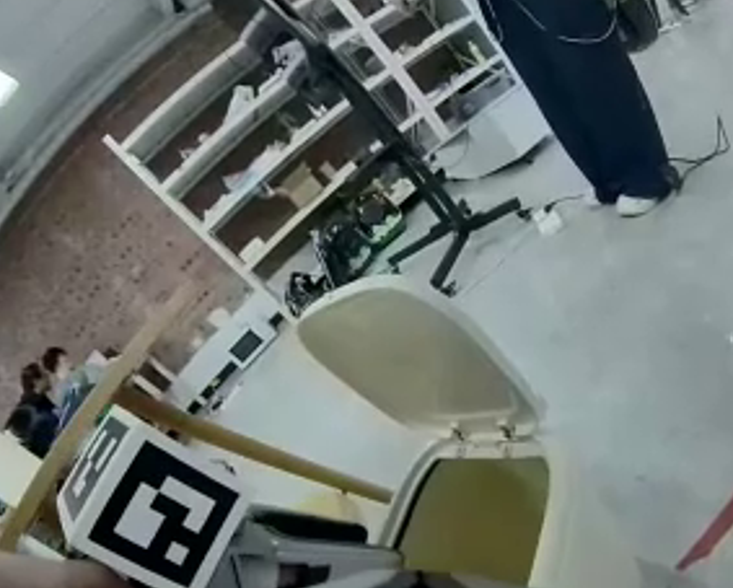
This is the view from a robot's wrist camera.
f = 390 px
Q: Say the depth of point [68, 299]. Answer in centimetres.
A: 318.6 cm
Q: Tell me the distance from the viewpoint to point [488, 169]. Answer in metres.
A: 2.613 m
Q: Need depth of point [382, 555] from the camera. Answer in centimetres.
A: 22.1 cm
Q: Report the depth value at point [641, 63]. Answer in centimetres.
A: 255.1 cm
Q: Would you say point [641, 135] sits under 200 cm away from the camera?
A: yes
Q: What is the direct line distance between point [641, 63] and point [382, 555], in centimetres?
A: 374.6 cm
